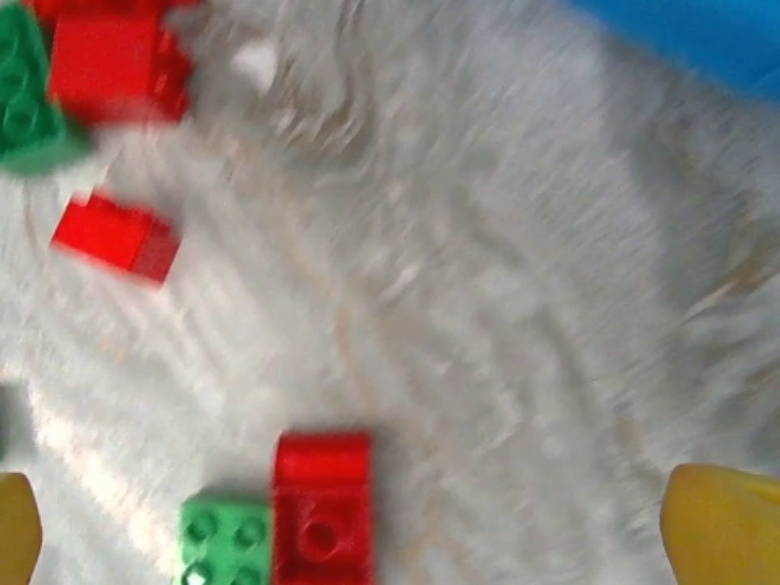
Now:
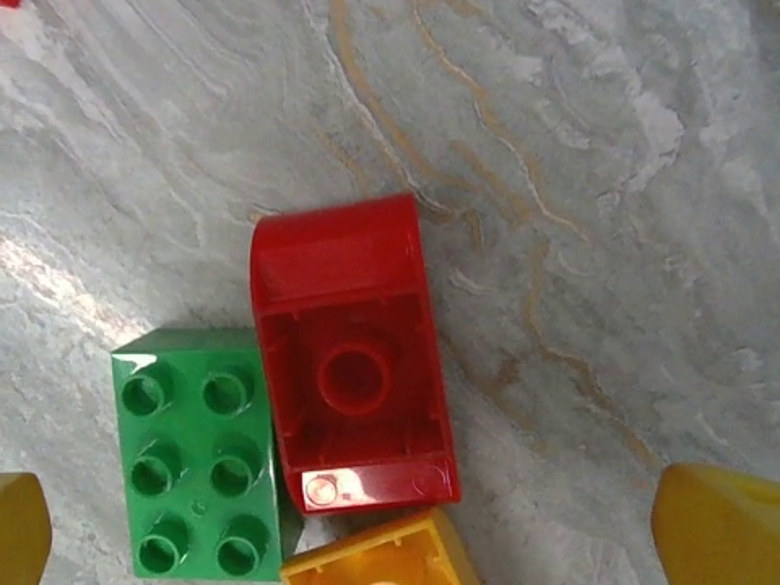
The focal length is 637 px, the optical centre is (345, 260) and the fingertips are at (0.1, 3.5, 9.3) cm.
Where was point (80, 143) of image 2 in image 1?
[180, 369]
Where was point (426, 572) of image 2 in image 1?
out of view
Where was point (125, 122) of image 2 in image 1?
[210, 362]
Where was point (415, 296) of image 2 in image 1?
[362, 494]
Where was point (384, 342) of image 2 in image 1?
[341, 518]
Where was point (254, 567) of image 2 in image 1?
out of view
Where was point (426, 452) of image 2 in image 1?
out of view
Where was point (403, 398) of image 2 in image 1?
[346, 555]
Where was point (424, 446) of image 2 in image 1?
[356, 584]
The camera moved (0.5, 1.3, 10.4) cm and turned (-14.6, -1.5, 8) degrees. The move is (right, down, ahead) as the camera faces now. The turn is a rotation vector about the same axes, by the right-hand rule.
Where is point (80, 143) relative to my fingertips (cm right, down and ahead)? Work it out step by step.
Same point in image 1: (180, 369)
Lens distortion: small
Corrected for the turn = (180, 369) rotated by (14.6, 1.5, -8) degrees = (205, 226)
Shift in x = 205 - 80 = 125 px
Pixels from centre = 205 - 345 = -140 px
Depth = (focal length × move right - pixels from centre × move ahead) / shift = (637 × 0.5 - (-140) × 10.4) / 125 = (318.5 - (-1456)) / 125 = 1774.5 / 125 = 14.2 cm
Right of the camera = (x - centre x) × depth / focal length = (80 - 345) × 14.2 / 637 = -5.9 cm
Down from the camera = (y - centre y) × depth / focal length = (143 - 260) × 14.2 / 637 = -2.6 cm
Offset = (right, down, depth) - fingertips = (-5.9, -2.6, 14.2) - (0.1, 3.5, 9.3) = (-6.0, -6.1, 4.9) cm
Between the fingers? no
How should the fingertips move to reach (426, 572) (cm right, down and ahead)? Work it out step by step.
Same point in image 1: out of view, so can't triangulate
Depth by eye ≈ 12.4 cm
Right of the camera = (x - centre x) × depth / focal length = (426 - 345) × 12.4 / 637 = 1.6 cm
Down from the camera = (y - centre y) × depth / focal length = (572 - 260) × 12.4 / 637 = 6.1 cm
Offset = (right, down, depth) - fingertips = (1.6, 6.1, 12.4) - (0.1, 3.5, 9.3) = (1.5, 2.6, 3.1) cm
Between the fingers? no
